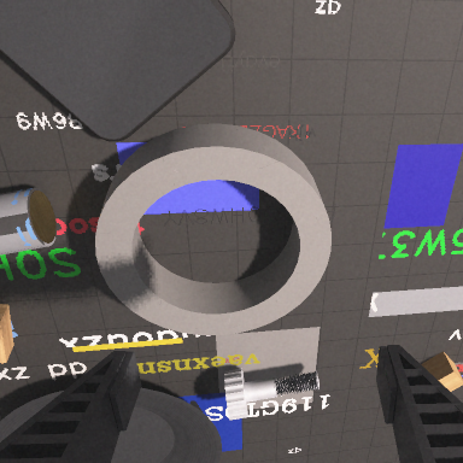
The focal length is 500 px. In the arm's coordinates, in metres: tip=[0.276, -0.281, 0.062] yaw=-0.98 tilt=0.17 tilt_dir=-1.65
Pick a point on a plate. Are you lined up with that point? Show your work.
Plate: pixel (147, 432)
Spot straight below the gripper: (238, 183)
Gap right in the picture ≈ -0.070 m
Gap up in the picture ≈ -0.177 m
Picture right, in the arm's axes = (cos(yaw), sin(yaw)) = (cos(-0.98), sin(-0.98)) = (0.557, -0.830)
Picture up, in the arm's axes = (-sin(yaw), cos(yaw)) = (0.830, 0.557)
Move = gap right * picture right + gap up * picture up = -0.070 * (0.557, -0.830) + (-0.177) * (0.830, 0.557) = (-0.186, -0.040) m
New position = tip + move = (0.276, -0.281) + (-0.186, -0.040) = (0.090, -0.321) m
Length of the move = sqrt((-0.186)^2 + (-0.040)^2) = 0.190 m
Lined up (within 0.02 m)? 0.190 >= 0.02, so no
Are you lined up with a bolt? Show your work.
Bolt: pixel (262, 390)
Spot straight below the gripper: (238, 183)
Gap right in the picture ≈ 0.005 m
Gap up in the picture ≈ -0.131 m
Picture right, in the arm's axes = (cos(yaw), sin(yaw)) = (cos(-0.98), sin(-0.98)) = (0.557, -0.830)
Picture up, in the arm's axes = (-sin(yaw), cos(yaw)) = (0.830, 0.557)
Move = gap right * picture right + gap up * picture up = 0.005 * (0.557, -0.830) + (-0.131) * (0.830, 0.557) = (-0.106, -0.077) m
New position = tip + move = (0.276, -0.281) + (-0.106, -0.077) = (0.170, -0.358) m
Length of the move = sqrt((-0.106)^2 + (-0.077)^2) = 0.131 m
Lined up (within 0.02 m)? 0.131 >= 0.02, so no
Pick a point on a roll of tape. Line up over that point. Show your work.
Roll of tape: pixel (203, 299)
Spot straight below the gripper: (238, 183)
Gap right in the picture ≈ -0.022 m
Gap up in the picture ≈ -0.058 m
Picture right, in the arm's axes = (cos(yaw), sin(yaw)) = (cos(-0.98), sin(-0.98)) = (0.557, -0.830)
Picture up, in the arm's axes = (-sin(yaw), cos(yaw)) = (0.830, 0.557)
Move = gap right * picture right + gap up * picture up = -0.022 * (0.557, -0.830) + (-0.058) * (0.830, 0.557) = (-0.060, -0.014) m
New position = tip + move = (0.276, -0.281) + (-0.060, -0.014) = (0.216, -0.295) m
Length of the move = sqrt((-0.060)^2 + (-0.014)^2) = 0.062 m
Already lined up (within 0.02 m)? 0.062 >= 0.02, so no
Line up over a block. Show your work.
Block: pixel (444, 370)
Spot straight below the gripper: (238, 183)
Gap right in the picture ≈ 0.124 m
Gap up in the picture ≈ -0.142 m
Picture right, in the arm's axes = (cos(yaw), sin(yaw)) = (cos(-0.98), sin(-0.98)) = (0.557, -0.830)
Picture up, in the arm's axes = (-sin(yaw), cos(yaw)) = (0.830, 0.557)
Move = gap right * picture right + gap up * picture up = 0.124 * (0.557, -0.830) + (-0.142) * (0.830, 0.557) = (-0.049, -0.182) m
New position = tip + move = (0.276, -0.281) + (-0.049, -0.182) = (0.227, -0.463) m
Length of the move = sqrt((-0.049)^2 + (-0.182)^2) = 0.188 m
Already lined up (within 0.02 m)? 0.188 >= 0.02, so no
